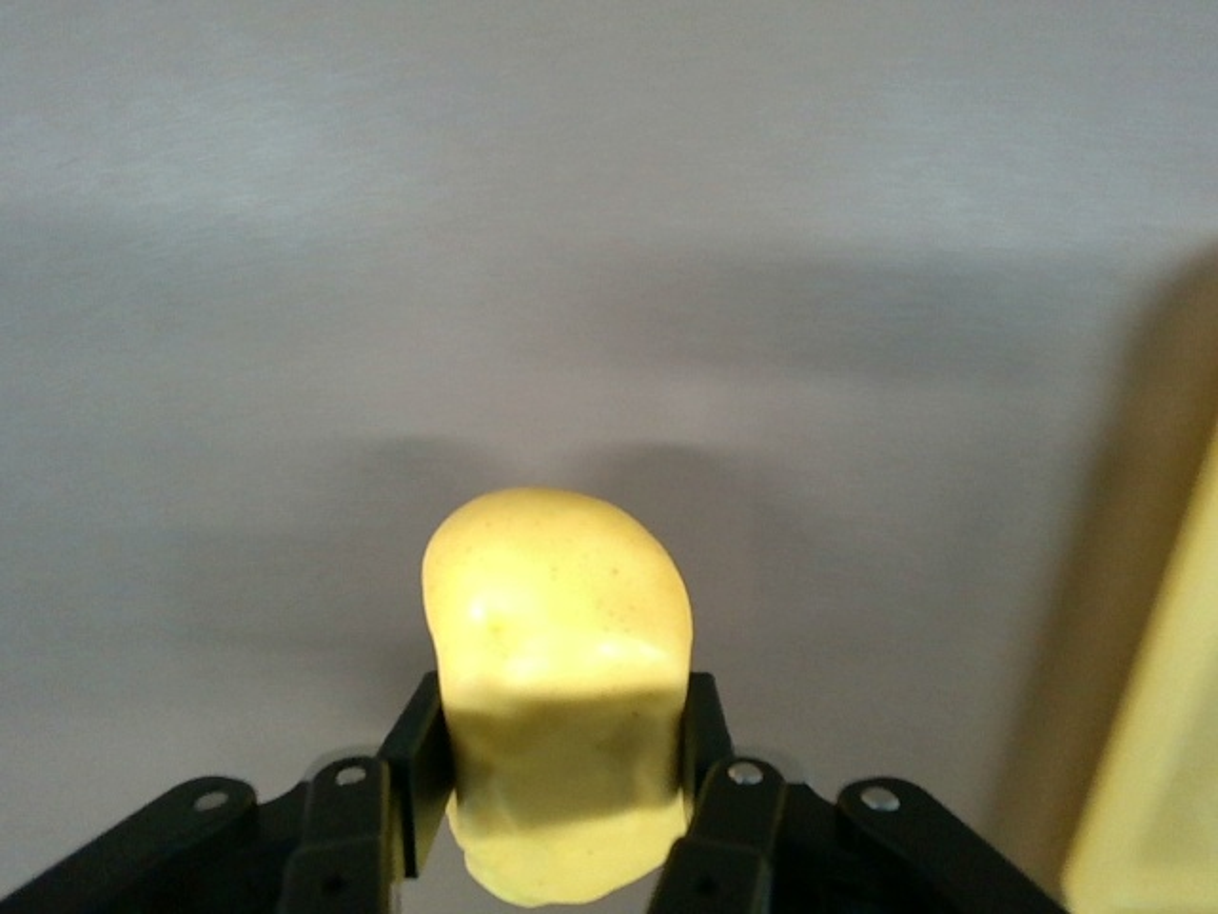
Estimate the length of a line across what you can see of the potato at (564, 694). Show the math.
True size ≈ 4.7 cm
Endpoints: (441, 703), (686, 687)
Apparent size = sqrt((686 - 441)^2 + (703 - 687)^2) = 246 px
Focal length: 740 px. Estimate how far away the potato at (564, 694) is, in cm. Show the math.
Distance from the camera = focal length * true size / apparent size = 740 * 4.7 / 246 = 14.1 cm
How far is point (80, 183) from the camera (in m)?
0.18
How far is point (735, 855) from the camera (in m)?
0.09
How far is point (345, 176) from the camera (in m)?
0.18
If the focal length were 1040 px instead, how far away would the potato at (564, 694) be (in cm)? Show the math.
Distance from the camera = focal length * true size / apparent size = 1040 * 4.7 / 246 = 19.9 cm
